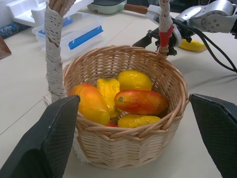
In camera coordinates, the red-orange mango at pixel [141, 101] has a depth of 10 inches.
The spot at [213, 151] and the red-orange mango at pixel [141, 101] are 7 inches apart.
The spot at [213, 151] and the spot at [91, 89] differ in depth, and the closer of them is the spot at [213, 151].
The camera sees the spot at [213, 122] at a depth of 3 inches.
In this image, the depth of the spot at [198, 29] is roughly 15 inches.
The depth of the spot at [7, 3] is 26 inches.
